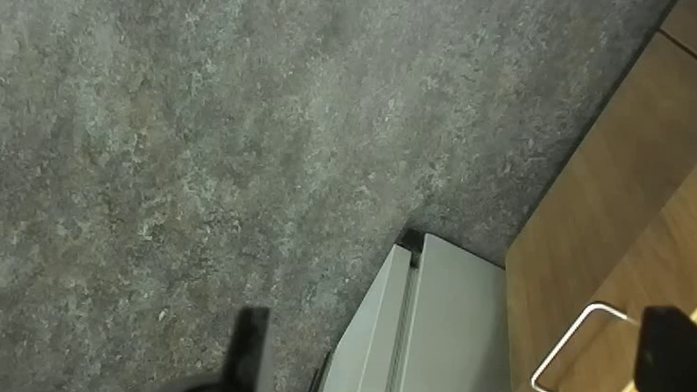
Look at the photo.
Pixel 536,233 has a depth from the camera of 1.16 m.
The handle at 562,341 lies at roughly 0.62 m from the camera.
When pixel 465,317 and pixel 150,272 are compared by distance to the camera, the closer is pixel 465,317.
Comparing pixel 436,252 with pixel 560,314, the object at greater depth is pixel 436,252.
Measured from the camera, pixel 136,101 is 1.44 m away.
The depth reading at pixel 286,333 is 1.58 m.
